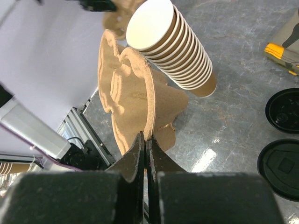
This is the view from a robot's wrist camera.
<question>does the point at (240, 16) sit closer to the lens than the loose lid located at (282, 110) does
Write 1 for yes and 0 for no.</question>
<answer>0</answer>
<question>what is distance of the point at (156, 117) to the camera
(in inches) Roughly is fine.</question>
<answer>5 in</answer>
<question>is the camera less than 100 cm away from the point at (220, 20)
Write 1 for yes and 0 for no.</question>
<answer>1</answer>
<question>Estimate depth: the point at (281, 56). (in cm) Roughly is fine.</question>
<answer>37 cm</answer>
